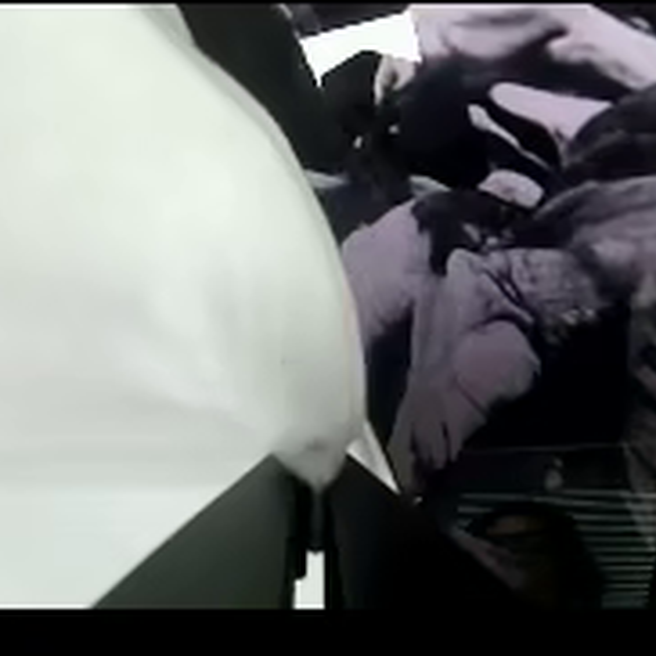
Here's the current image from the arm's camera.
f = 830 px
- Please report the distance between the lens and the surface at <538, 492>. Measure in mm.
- around 196 millimeters
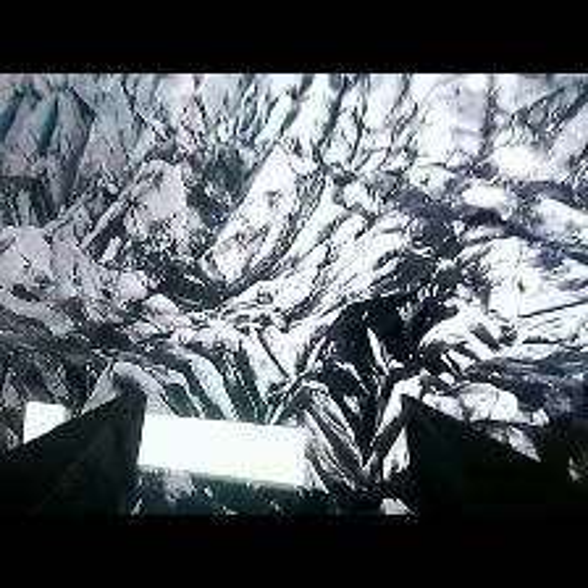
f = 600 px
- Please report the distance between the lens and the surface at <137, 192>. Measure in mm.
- around 514 millimeters
